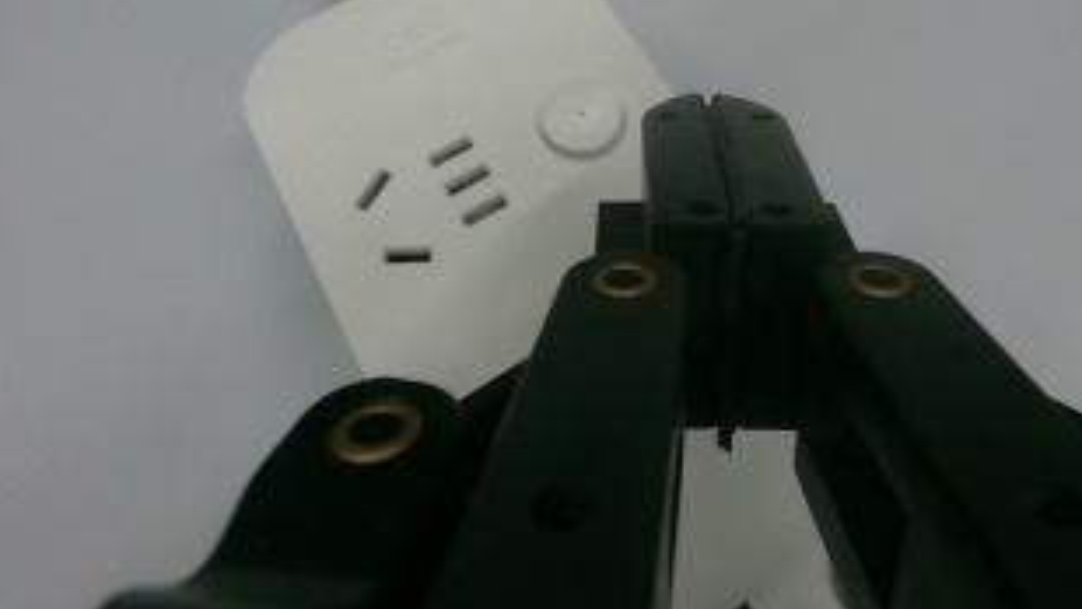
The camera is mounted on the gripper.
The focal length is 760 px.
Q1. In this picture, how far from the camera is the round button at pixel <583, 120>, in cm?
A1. Roughly 13.0 cm.

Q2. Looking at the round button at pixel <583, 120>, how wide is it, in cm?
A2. Roughly 1.4 cm.

